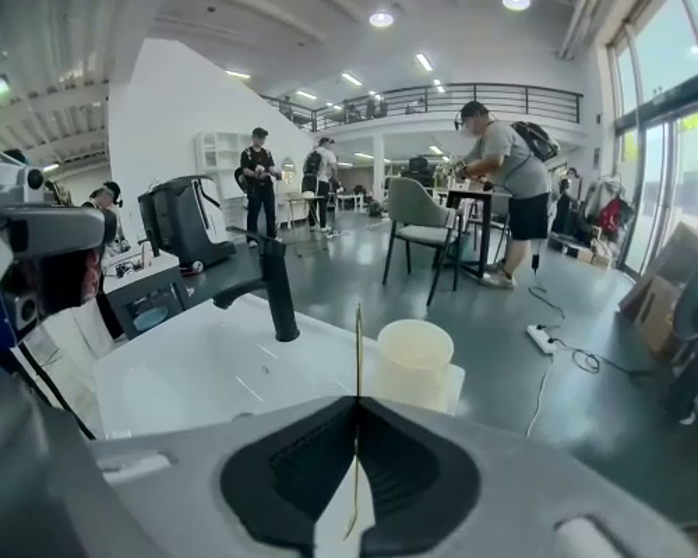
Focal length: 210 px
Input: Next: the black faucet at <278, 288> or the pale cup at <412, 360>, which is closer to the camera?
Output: The pale cup is closer to the camera.
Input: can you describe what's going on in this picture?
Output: a gripper is in front of a white surface with a black faucet and a pale cup, while several people stand around a big bright room with tables and a chair.
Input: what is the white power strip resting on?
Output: the white power strip is on the floor.
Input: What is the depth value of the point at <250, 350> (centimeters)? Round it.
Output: I'd say 34 cm.
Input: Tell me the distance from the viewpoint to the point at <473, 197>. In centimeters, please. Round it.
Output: The point at <473, 197> sits about 155 cm away.
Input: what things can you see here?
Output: i can see a black faucet, a pale cup, a chair, tables, a power strip with cables, cardboard, a railing, big windows and several people.
